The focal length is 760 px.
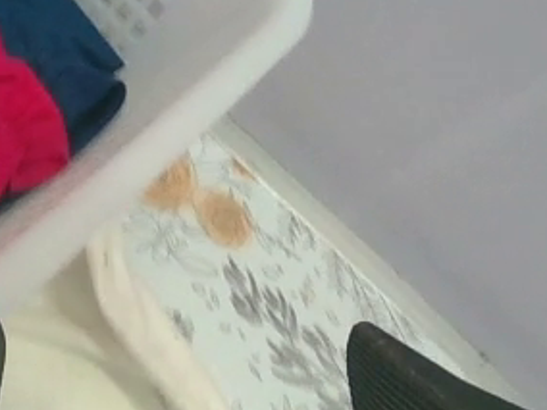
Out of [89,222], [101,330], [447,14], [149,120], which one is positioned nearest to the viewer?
[89,222]

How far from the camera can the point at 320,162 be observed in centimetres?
41.0

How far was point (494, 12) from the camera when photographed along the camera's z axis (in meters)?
0.324

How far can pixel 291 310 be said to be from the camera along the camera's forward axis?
1.214 ft

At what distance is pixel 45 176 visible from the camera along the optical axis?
0.271 metres

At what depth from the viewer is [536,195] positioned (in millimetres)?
370

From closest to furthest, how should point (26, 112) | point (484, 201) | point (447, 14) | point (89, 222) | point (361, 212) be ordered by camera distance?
point (89, 222) → point (26, 112) → point (447, 14) → point (484, 201) → point (361, 212)

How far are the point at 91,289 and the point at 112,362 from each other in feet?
0.107

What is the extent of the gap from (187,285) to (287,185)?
0.093 m

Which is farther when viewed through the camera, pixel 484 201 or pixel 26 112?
pixel 484 201

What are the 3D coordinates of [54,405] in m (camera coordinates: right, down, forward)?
(-0.086, 0.079, 0.288)

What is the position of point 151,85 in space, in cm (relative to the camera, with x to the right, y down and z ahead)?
(-5.1, -4.9, 31.1)

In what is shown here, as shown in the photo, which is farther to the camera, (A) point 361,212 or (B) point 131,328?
(A) point 361,212

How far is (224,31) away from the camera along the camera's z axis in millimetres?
300

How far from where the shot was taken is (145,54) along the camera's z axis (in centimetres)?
33.5

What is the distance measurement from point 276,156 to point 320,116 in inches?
1.29

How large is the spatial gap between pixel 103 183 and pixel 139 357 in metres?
0.122

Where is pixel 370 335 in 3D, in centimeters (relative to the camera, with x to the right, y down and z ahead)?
(1.7, 2.4, 13.8)

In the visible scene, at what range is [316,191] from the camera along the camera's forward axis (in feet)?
1.360

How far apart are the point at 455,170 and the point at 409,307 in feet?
0.265

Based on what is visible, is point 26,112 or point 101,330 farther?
point 101,330

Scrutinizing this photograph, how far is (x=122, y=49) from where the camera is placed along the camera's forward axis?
34.2cm

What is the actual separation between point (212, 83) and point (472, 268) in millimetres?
216
